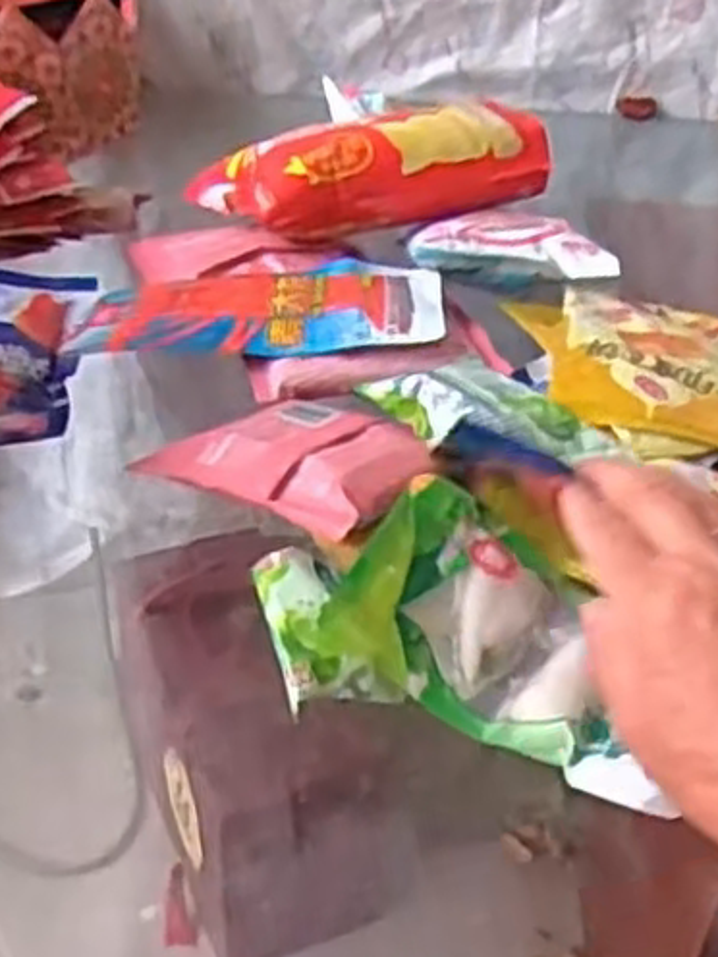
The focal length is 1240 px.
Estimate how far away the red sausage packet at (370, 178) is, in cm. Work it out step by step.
Opposite edges: (187, 199), (548, 134)
Actual size: about 22.7 cm
Apparent size = sqrt((548 - 187)^2 + (199 - 134)^2) = 367 px
Distance = focal length * actual size / apparent size = 1240 * 22.7 / 367 = 76.7 cm
